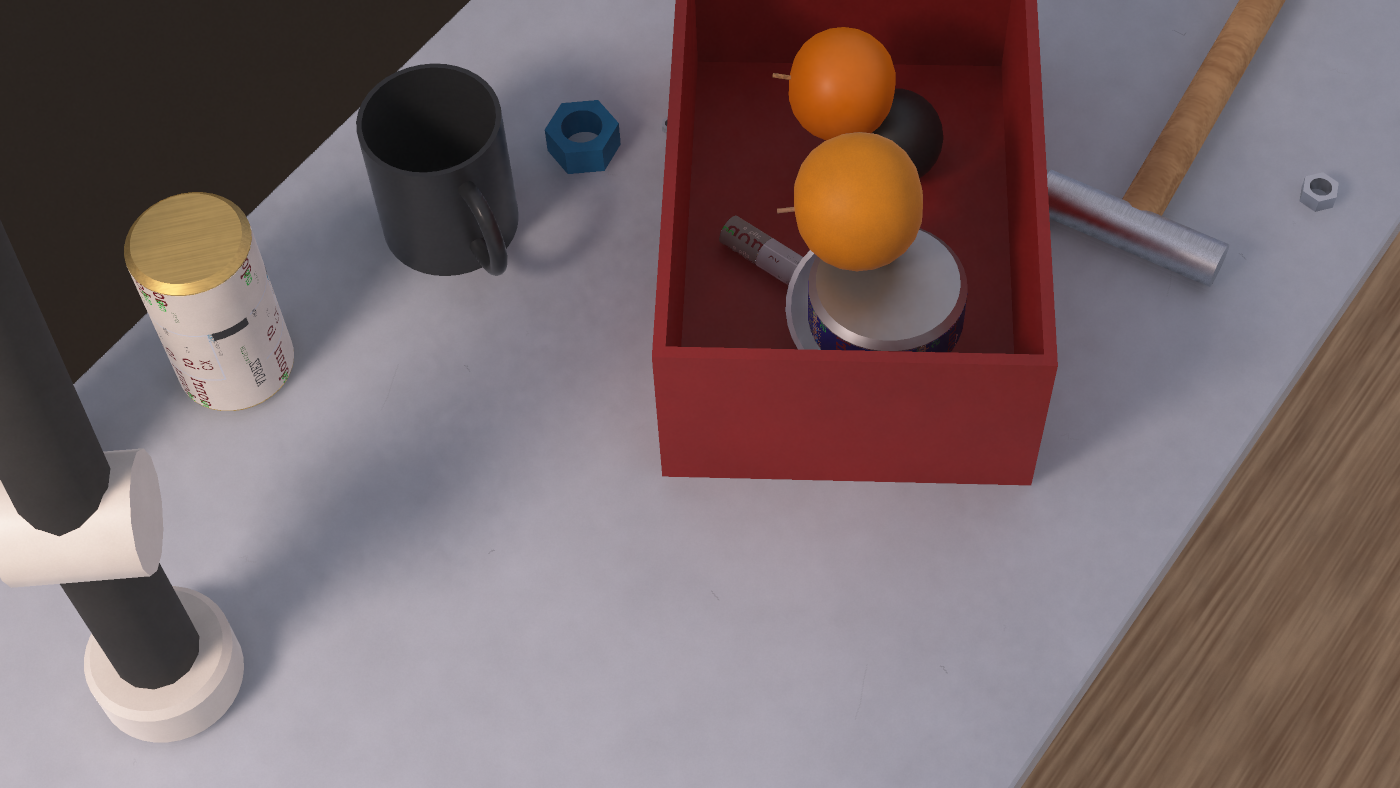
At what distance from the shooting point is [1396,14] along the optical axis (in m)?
1.28

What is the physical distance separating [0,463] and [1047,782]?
3.795 feet

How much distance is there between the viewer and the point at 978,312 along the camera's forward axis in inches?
46.01

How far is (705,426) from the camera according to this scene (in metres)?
1.07

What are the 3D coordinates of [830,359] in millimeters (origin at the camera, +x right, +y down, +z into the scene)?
(64, -17, 1016)

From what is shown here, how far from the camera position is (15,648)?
1077mm

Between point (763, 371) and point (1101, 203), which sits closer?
point (763, 371)

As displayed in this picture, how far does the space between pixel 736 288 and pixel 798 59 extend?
13.5 cm

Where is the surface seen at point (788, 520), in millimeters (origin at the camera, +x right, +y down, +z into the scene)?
(48, 68, 1105)

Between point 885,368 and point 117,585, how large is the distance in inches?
14.95

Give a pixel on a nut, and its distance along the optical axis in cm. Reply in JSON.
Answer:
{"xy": [1320, 184], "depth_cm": 120.8}

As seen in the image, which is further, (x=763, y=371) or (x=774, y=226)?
(x=774, y=226)

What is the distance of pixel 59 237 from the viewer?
5.197 ft

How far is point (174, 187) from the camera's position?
1.67 m

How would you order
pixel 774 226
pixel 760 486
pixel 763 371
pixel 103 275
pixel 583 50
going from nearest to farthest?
pixel 763 371
pixel 760 486
pixel 774 226
pixel 583 50
pixel 103 275

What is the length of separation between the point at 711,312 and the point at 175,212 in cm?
30.2

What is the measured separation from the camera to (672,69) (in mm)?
1117

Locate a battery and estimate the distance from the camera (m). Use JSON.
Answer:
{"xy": [759, 249], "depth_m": 1.175}

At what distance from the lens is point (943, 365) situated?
39.93 inches
